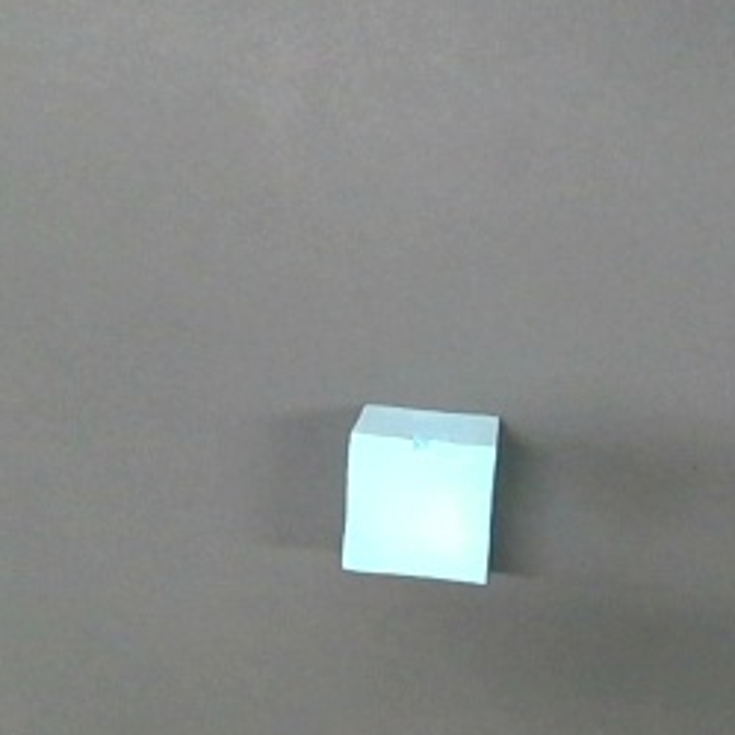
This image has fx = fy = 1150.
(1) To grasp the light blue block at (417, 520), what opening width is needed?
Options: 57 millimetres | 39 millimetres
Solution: 57 millimetres
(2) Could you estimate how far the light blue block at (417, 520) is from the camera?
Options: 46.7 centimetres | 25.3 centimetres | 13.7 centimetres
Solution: 46.7 centimetres
